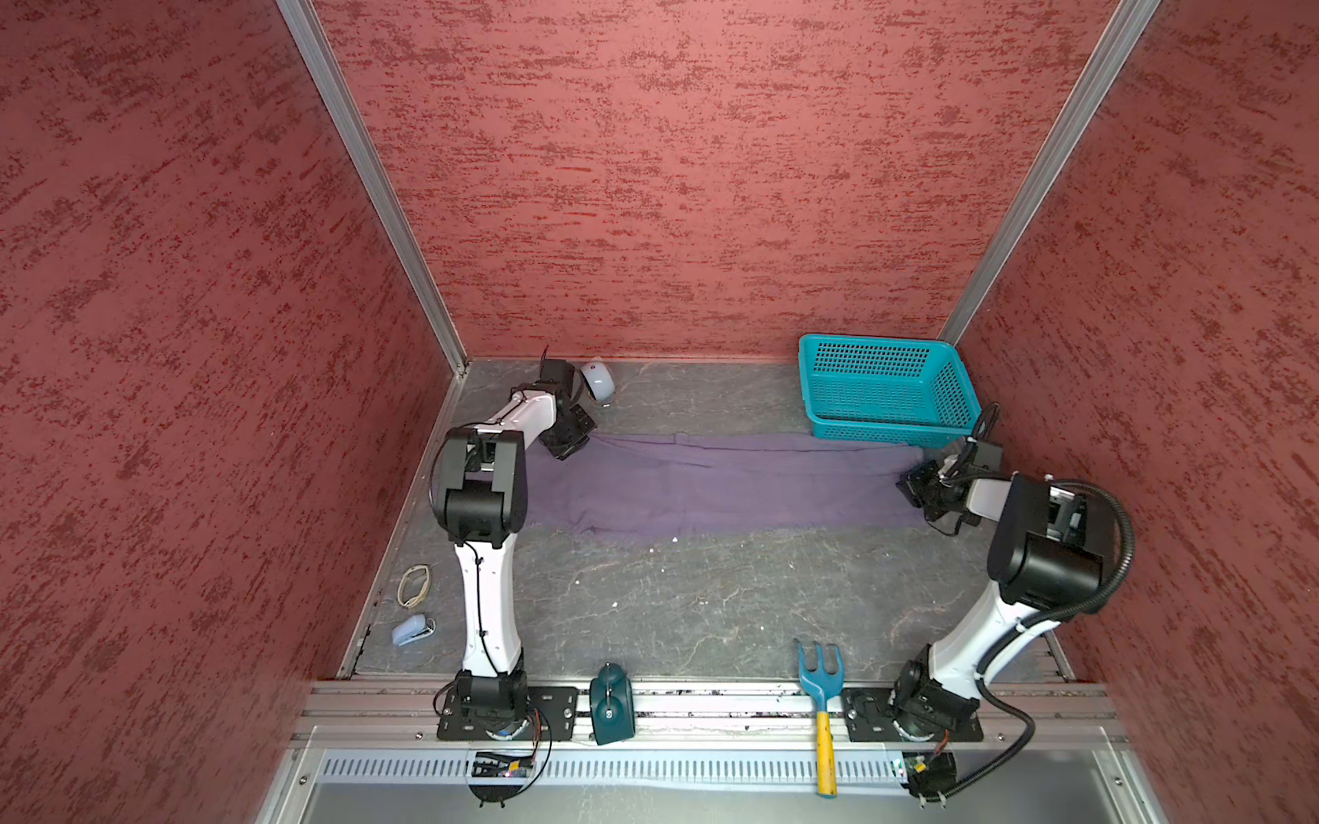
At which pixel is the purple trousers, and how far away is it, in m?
(614, 487), 0.995 m
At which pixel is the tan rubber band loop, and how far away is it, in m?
(411, 602), 0.845 m
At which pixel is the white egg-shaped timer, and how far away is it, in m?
(600, 381), 1.098 m
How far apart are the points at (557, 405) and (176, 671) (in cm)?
54.0
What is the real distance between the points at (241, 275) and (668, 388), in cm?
77.7
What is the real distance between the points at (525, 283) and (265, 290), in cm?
48.6
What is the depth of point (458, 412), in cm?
114.4
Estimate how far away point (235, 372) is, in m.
0.64
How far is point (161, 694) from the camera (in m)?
0.55
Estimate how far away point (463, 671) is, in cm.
65.2
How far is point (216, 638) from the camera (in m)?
0.61
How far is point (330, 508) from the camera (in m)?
0.81
